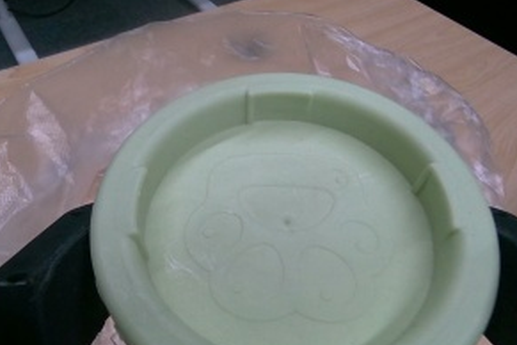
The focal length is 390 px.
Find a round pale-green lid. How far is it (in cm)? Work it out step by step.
Pixel: (295, 246)
Opposite edges: (91, 240), (494, 240)
Apparent span = 494 - 91 = 403 px
Physical span ~ 7.6 cm
Distance = focal length * physical span / apparent span = 390 * 7.6 / 403 = 7.4 cm
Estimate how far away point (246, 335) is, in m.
0.070
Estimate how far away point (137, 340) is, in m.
0.062
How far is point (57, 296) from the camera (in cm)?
6.6
